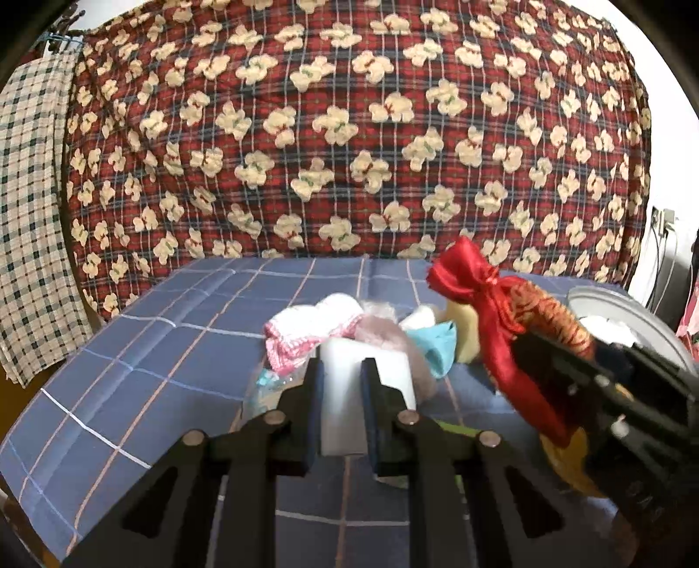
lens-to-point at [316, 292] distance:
0.395 m
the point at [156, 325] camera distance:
0.293 m
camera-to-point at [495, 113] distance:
0.349 m
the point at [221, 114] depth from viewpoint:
0.375 m
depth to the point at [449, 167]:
0.416 m
